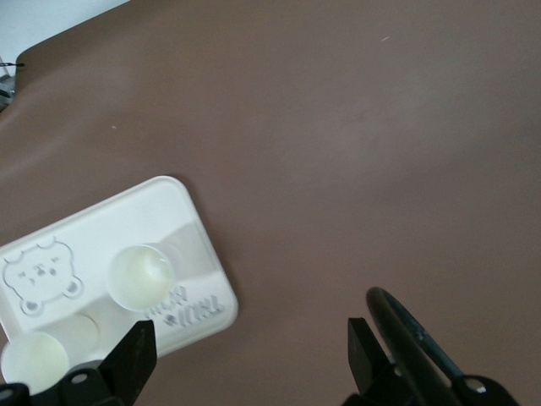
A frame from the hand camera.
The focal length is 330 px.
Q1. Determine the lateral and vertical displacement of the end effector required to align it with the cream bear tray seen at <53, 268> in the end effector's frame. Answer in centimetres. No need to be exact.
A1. left by 29 cm and down by 6 cm

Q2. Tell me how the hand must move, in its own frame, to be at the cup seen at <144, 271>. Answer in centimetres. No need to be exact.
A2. left by 16 cm, down by 6 cm and forward by 28 cm

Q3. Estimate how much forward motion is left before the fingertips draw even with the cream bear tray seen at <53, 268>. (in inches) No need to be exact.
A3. approximately 11 in

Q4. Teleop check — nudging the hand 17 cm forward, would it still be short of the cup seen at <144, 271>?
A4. yes

